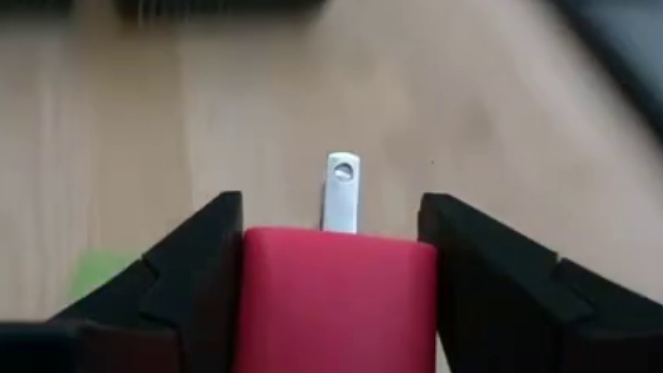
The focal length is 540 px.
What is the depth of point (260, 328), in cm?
7.2
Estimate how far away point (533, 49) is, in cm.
39.4
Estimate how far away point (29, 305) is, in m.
0.205
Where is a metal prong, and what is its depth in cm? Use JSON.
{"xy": [342, 188], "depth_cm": 9.4}
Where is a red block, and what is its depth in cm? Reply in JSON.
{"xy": [335, 301], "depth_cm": 7.3}
